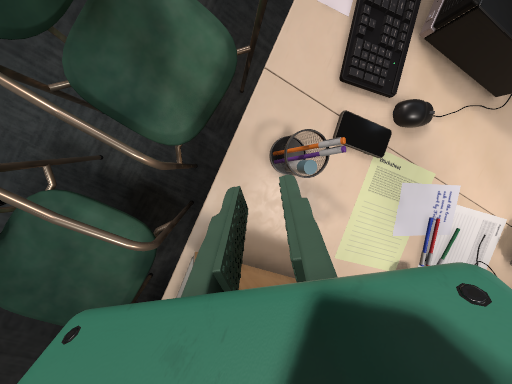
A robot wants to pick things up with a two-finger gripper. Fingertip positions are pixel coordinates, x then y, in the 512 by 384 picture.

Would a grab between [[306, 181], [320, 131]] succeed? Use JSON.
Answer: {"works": true}

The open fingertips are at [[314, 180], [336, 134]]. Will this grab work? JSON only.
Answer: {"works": true}

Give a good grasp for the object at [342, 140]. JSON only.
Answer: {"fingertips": [[301, 128], [303, 179]]}

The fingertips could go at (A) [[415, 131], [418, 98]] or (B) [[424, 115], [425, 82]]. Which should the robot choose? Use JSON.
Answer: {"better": "A", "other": "finger_hits_object"}

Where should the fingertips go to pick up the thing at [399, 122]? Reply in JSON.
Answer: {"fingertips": [[409, 131], [414, 96]]}

